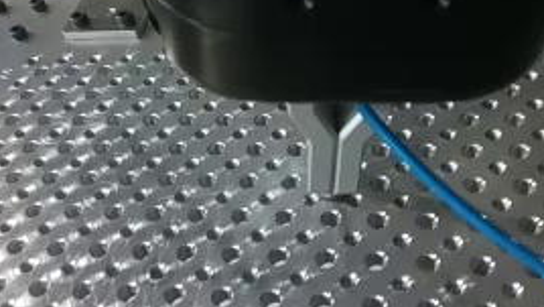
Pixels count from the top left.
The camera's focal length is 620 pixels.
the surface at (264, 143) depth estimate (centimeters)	30.1
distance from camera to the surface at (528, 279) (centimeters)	23.1
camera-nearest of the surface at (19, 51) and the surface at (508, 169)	surface at (508, 169)
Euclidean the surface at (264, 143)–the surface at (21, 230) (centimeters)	12.0
